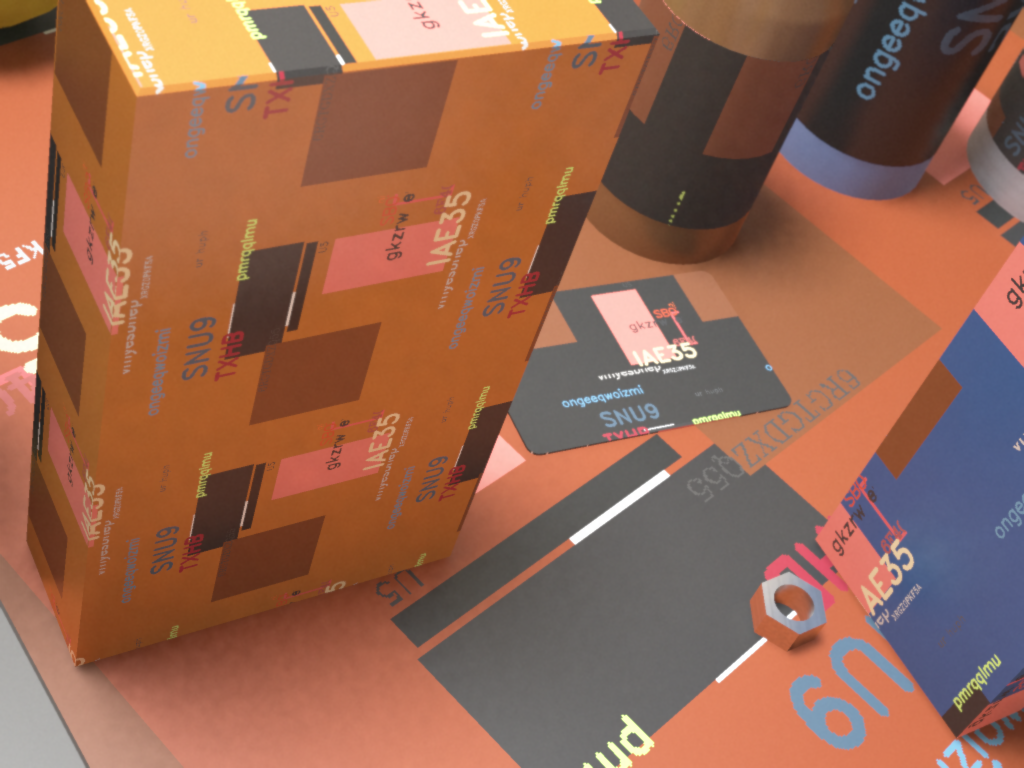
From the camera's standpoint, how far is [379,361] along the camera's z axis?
1.004 feet

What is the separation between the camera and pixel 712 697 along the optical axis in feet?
1.242

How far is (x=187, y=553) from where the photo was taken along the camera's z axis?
32.6cm

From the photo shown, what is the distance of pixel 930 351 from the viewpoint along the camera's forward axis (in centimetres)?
48.3

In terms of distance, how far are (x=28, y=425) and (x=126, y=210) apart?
0.500 feet

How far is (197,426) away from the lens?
0.964 ft

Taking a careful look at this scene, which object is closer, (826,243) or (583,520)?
(583,520)

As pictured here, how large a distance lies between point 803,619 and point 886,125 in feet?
0.592

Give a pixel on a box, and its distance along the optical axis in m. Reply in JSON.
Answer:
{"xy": [296, 286], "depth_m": 0.276}

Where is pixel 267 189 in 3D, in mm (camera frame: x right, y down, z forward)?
(-39, -31, 254)

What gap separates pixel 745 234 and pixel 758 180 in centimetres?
3.5

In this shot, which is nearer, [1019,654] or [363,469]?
[363,469]

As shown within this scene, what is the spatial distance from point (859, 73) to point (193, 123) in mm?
308

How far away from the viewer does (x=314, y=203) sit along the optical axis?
262 mm

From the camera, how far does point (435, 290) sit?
297 millimetres

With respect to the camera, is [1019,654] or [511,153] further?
[1019,654]

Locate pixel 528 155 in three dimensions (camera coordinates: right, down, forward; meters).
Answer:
(0.003, -0.040, 0.279)

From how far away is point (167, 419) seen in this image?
28.8 cm
